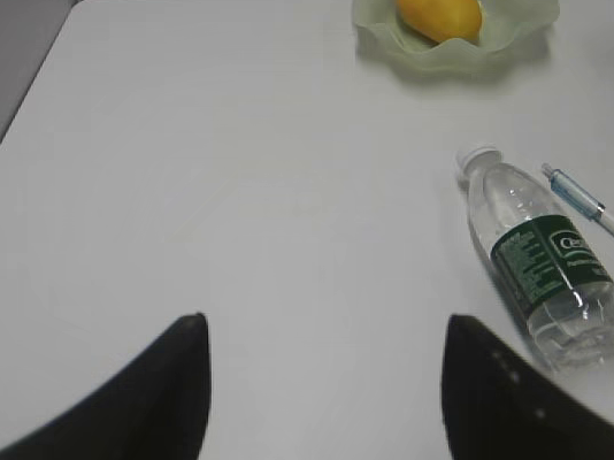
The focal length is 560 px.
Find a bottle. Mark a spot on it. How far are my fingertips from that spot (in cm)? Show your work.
Where the fingertips would meet: pixel (322, 353), depth ≈ 12.0 cm
Bottle: pixel (549, 263), depth ≈ 35.4 cm
Ahead = object depth − fingertip depth = 35.4 − 12.0 = 23.4 cm
Right of the fingertips ≈ 14.5 cm
Down from the fingertips ≈ 0.5 cm
Straight-line distance = √(ahead² + right² + down²) = √(23.4² + 14.5² + 0.5²) = 27.5 cm
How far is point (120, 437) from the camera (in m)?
0.074
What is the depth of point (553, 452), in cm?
7.1
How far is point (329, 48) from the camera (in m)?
0.608
